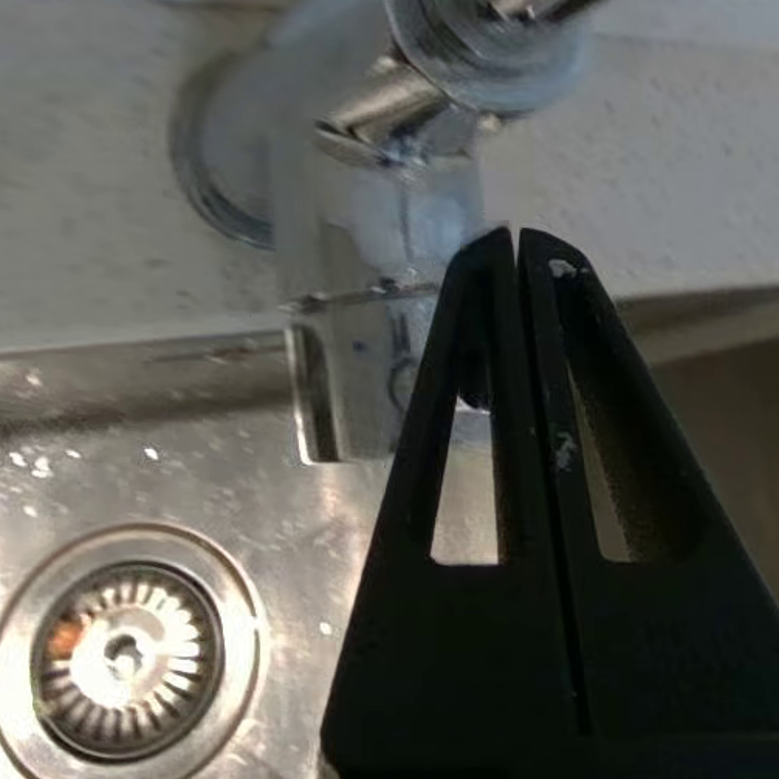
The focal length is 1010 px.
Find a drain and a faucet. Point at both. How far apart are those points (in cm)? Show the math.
Drain: pixel (121, 671), depth ≈ 43.5 cm
Faucet: pixel (425, 47), depth ≈ 14.6 cm
Offset in the image plane ≈ 24.2 cm
Depth offset = 43.5 − 14.6 = 28.9 cm
Straight-line distance = √(offset in the image plane² + depth offset²) = √(24.2² + 28.9²) = 37.7 cm
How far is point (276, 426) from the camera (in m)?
0.480
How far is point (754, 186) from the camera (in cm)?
35.8
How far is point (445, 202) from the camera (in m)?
0.175
